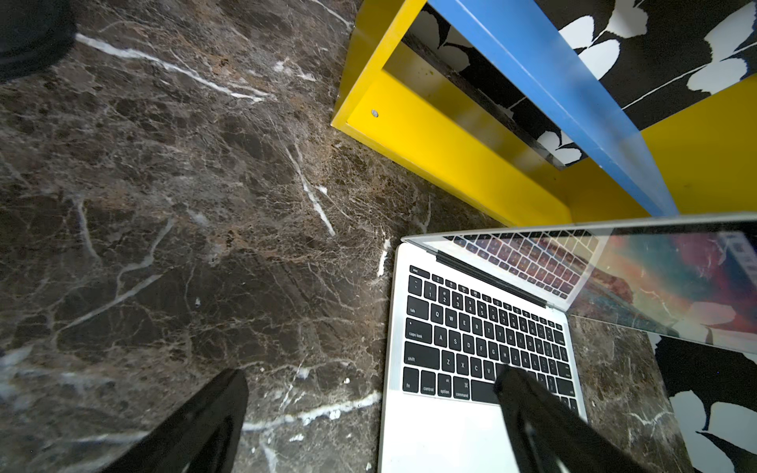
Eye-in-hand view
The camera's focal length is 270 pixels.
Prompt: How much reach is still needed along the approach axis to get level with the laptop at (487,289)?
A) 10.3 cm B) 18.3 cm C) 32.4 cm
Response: B

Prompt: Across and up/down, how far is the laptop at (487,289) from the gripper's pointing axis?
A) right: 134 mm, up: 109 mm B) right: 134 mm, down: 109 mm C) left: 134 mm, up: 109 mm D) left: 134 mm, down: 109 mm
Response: B

